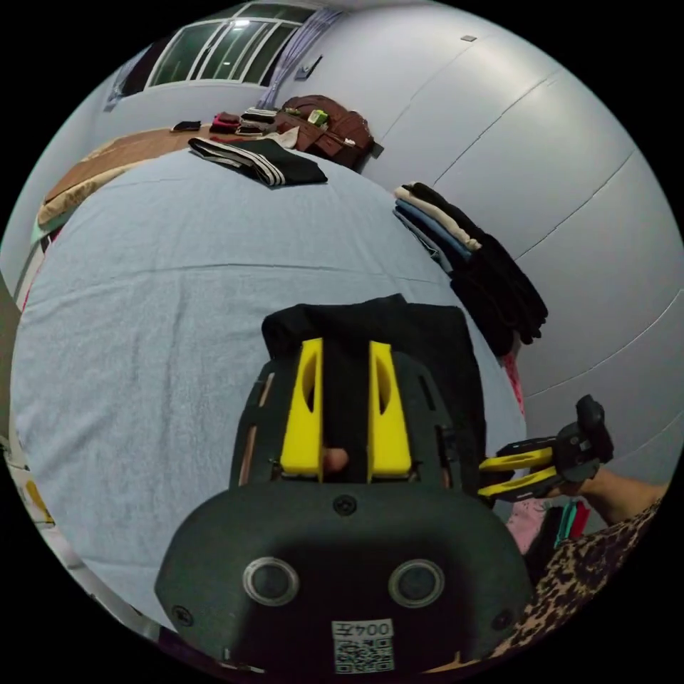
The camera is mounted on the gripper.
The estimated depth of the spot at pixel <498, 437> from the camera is 34.2cm.
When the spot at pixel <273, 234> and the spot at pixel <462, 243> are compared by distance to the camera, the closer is the spot at pixel <273, 234>.
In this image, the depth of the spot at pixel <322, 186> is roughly 42.9cm.
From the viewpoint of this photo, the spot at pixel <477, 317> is 49.2cm away.
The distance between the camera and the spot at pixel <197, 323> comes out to 16.2cm.
